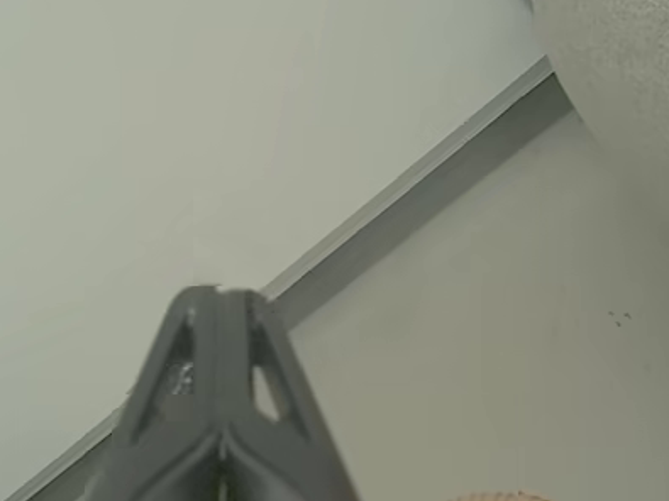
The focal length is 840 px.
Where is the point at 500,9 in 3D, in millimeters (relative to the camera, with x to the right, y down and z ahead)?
(147, -218, 785)

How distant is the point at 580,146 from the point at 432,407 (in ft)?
0.94

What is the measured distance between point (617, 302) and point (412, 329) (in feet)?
0.66

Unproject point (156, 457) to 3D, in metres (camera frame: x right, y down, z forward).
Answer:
(-0.017, 0.020, 0.077)

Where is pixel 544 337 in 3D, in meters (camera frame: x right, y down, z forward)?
(0.168, 0.072, 0.719)

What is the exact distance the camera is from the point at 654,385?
631 millimetres

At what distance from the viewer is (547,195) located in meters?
0.82

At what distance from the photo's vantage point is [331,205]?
85.8 centimetres

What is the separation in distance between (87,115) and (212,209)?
0.517ft

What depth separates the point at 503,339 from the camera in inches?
29.44

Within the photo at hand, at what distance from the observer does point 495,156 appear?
901mm

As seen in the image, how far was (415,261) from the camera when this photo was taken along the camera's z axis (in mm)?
888

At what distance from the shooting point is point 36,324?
2.811 ft

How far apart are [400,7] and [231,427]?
2.372 ft

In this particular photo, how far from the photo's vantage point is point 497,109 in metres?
0.84

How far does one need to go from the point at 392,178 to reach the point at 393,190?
0.01 meters

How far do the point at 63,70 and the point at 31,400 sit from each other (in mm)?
399

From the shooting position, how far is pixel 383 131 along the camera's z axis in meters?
0.82
